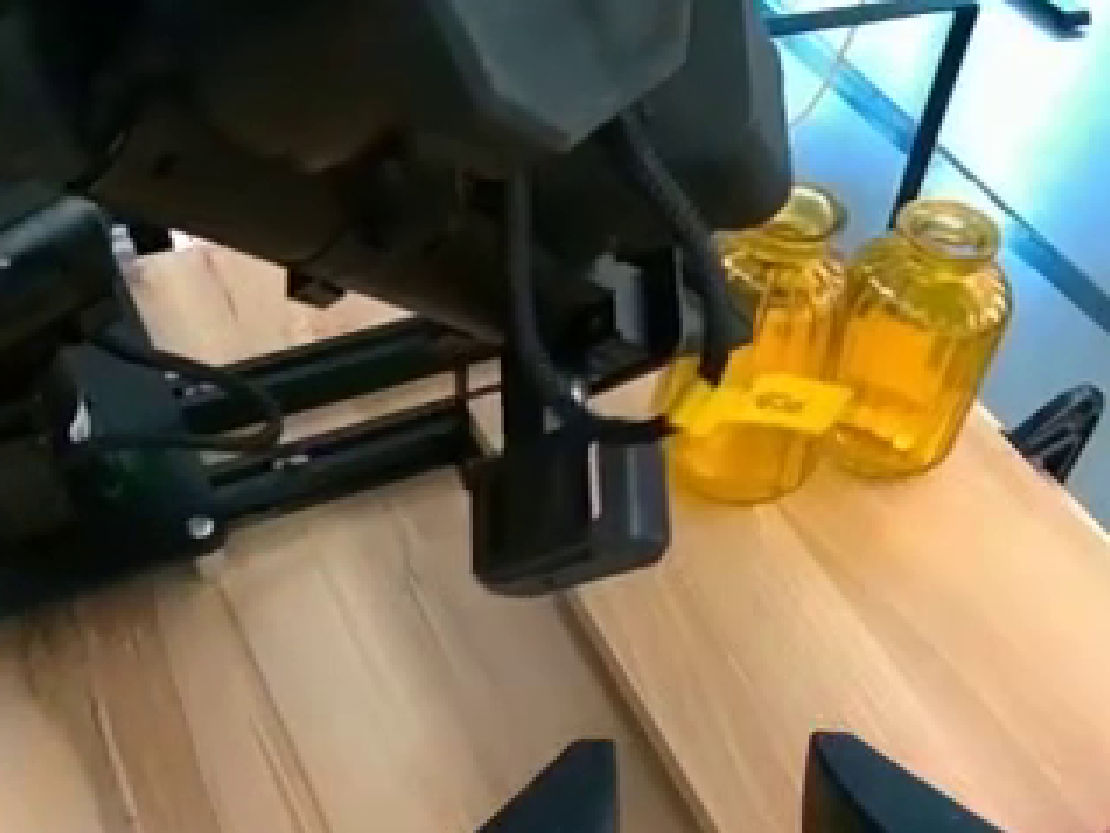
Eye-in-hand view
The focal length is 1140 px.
Operator: Would the amber vase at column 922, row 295 have to move leftward in the picture to reach its centre?
Robot: Yes
Operator: Hooking the yellow tag at column 782, row 400 and towing it leftward across the picture would take it which way, away from the centre or toward the centre?
Robot: Toward the centre
Operator: To slide the amber vase to the nearest side edge of the photo, which way should it move, left or right?
Robot: Right
